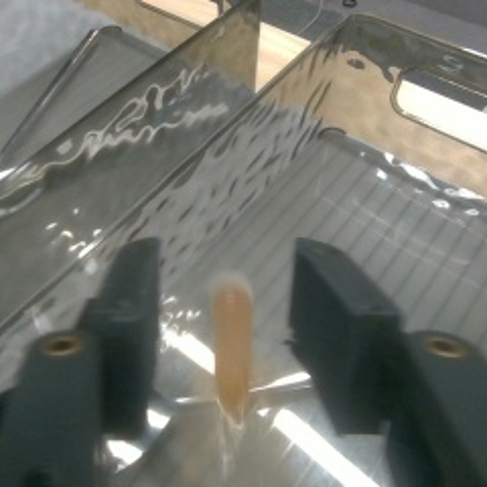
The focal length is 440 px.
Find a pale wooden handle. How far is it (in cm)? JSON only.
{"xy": [230, 356], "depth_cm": 20.3}
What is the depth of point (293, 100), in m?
0.225
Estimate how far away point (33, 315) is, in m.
0.148
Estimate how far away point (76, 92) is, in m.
0.318
